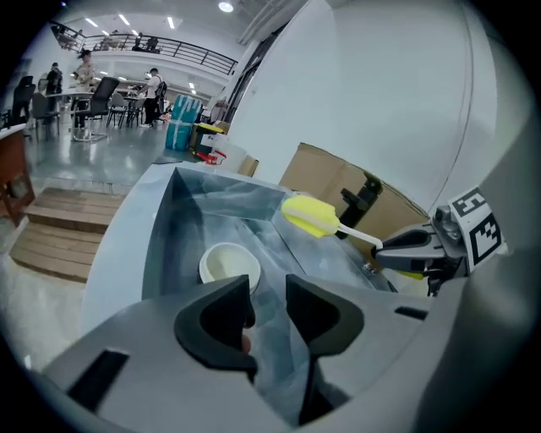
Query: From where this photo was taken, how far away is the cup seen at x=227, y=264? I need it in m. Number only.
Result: 0.203
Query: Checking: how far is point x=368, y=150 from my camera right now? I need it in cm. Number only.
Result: 36.1
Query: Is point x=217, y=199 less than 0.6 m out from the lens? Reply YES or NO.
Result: YES
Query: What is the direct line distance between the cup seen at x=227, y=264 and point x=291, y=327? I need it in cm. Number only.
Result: 17.7
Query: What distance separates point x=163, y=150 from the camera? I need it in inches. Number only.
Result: 60.4
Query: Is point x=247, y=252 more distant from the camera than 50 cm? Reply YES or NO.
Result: NO
